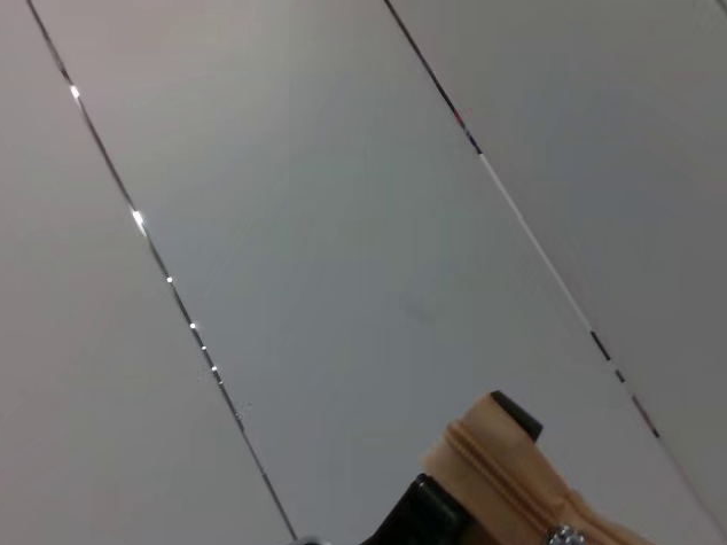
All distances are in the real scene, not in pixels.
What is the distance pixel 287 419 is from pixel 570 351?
32.4cm

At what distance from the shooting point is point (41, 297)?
2.464 feet

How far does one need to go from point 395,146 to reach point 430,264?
0.150 metres

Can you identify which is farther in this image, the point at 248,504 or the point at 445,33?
the point at 445,33

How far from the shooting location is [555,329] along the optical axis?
2.585 feet

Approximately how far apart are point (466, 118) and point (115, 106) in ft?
1.349

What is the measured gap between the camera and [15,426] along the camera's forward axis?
0.716 m

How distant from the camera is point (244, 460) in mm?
727

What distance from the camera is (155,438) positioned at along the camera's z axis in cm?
72.5

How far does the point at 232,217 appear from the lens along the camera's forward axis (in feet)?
2.602

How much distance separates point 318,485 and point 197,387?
16.4 centimetres

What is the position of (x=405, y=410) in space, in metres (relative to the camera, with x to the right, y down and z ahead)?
(0.046, 0.150, 0.755)

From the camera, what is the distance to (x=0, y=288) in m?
0.750

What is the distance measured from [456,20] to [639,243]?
33.4cm

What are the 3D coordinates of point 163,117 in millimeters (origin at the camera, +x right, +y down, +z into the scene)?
(-233, -180, 816)

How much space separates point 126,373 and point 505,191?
0.472 m

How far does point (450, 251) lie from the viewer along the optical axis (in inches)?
31.63

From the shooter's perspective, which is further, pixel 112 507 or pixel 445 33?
pixel 445 33

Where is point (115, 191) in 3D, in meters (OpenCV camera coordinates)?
(-0.278, -0.091, 0.787)

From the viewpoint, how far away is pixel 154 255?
0.774m
